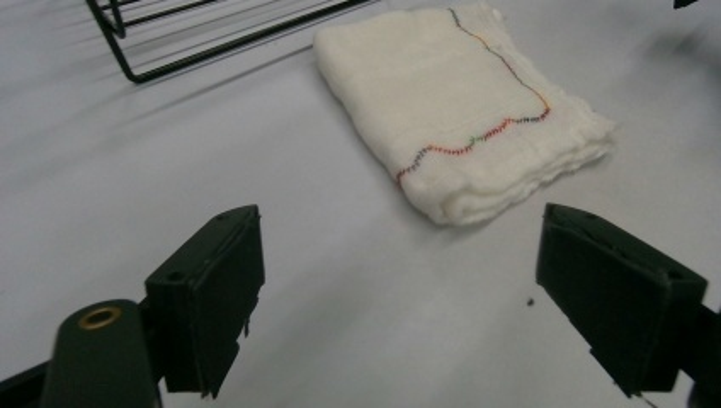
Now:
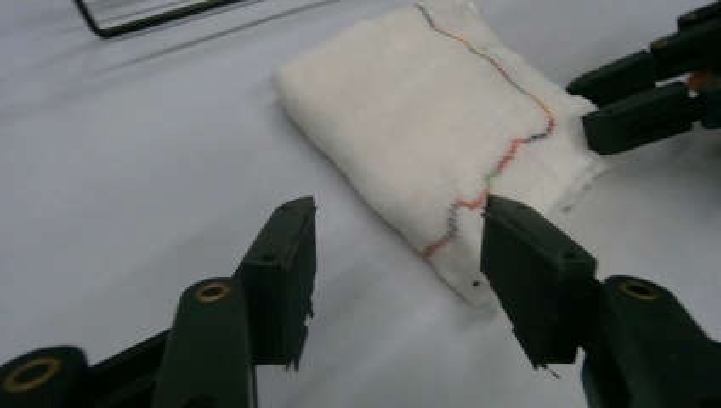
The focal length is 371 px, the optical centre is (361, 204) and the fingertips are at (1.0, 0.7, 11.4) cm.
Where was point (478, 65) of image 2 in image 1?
[489, 59]
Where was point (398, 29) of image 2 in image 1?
[428, 23]
